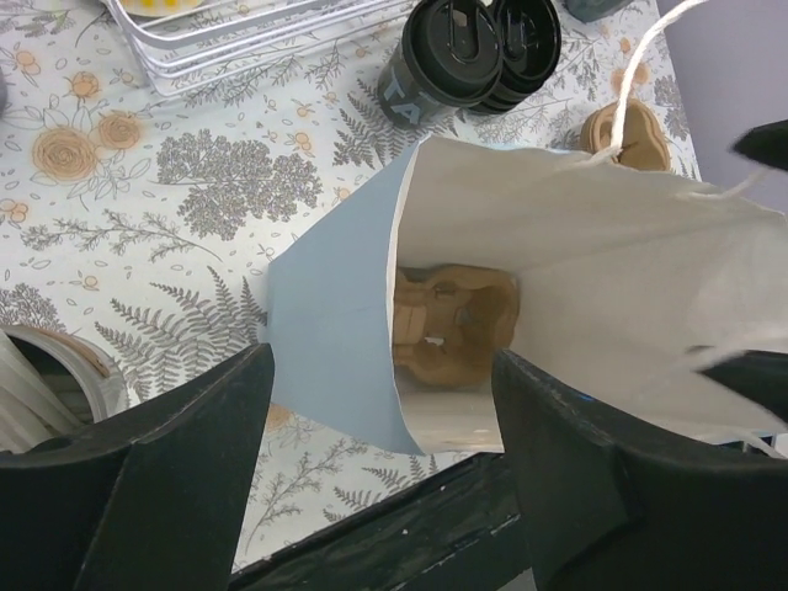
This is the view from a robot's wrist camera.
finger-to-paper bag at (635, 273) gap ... 23.5 centimeters.
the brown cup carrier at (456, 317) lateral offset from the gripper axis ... 6.6 centimeters right.
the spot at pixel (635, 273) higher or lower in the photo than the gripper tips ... Higher.
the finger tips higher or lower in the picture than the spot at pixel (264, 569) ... Higher.
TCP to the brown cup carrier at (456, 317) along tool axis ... 19.3 centimeters.
